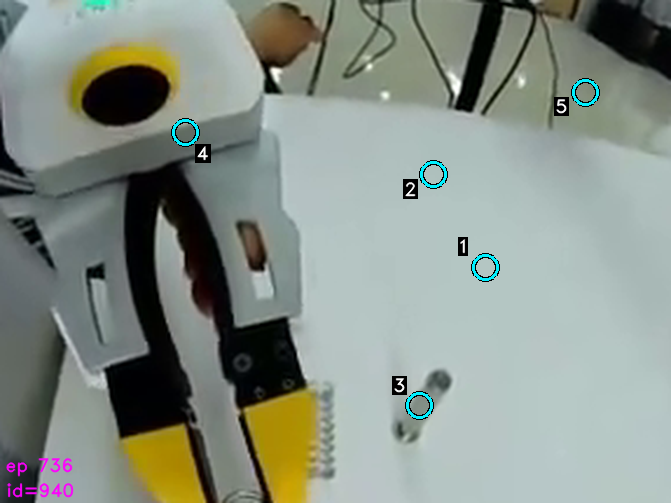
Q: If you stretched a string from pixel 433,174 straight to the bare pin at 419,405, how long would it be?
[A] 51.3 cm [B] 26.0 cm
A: B
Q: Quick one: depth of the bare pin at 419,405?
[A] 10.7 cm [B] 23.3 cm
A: B
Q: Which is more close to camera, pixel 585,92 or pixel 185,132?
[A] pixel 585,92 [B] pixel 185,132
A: B
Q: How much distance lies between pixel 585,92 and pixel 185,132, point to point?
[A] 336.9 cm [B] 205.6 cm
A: A
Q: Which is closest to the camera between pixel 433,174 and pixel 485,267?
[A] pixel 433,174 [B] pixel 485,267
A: B
